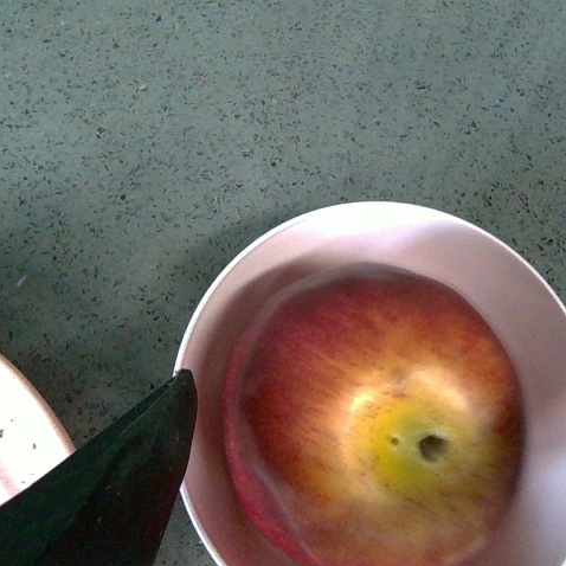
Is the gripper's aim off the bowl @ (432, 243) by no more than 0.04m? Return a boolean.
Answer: True
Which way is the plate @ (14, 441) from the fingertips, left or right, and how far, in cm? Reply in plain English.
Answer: In the left-right direction, the plate @ (14, 441) is displaced from the claw by 10.2cm to the left.
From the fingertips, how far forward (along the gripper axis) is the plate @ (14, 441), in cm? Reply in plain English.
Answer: To be level with the plate @ (14, 441), the gripper must still advance 1.7cm.
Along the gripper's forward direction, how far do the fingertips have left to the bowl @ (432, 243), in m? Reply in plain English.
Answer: The along-axis distance from the fingertips to the bowl @ (432, 243) works out to 0.046m.
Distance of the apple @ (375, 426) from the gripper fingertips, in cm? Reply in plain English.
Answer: The apple @ (375, 426) lies roughly 0.8cm from the fingertips.
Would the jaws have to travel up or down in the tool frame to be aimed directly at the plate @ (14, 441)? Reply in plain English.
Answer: In the gripper's frame, pointing straight at the plate @ (14, 441) requires the gripper to move down.
